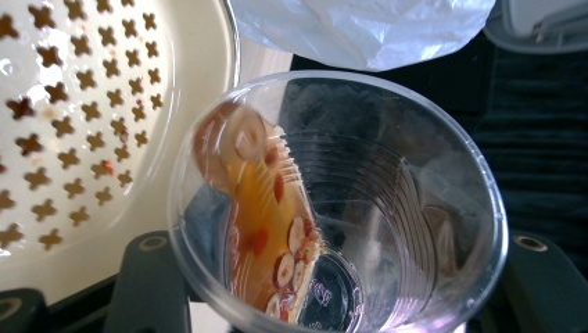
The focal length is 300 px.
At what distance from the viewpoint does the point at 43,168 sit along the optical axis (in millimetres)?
98

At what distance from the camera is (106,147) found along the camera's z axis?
11.7cm

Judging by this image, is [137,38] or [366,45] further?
[366,45]

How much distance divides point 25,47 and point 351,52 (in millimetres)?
158

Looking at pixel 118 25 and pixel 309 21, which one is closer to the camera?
pixel 118 25

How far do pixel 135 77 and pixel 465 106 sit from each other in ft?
5.322

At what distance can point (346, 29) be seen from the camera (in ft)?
0.569

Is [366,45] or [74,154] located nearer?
[74,154]

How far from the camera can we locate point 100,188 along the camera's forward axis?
0.117m

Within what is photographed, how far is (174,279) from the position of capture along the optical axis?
6.0 cm

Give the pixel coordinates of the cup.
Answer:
[416,208]

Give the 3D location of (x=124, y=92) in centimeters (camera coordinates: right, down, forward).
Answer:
(-6.8, -3.0, 12.0)

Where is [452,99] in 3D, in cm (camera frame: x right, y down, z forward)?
(78.2, -33.3, 146.4)

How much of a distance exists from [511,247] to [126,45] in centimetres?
14.3

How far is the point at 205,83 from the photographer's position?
144 mm

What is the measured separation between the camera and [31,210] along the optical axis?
9.6cm

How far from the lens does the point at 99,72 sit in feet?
0.360

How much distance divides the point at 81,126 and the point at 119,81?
0.024 metres
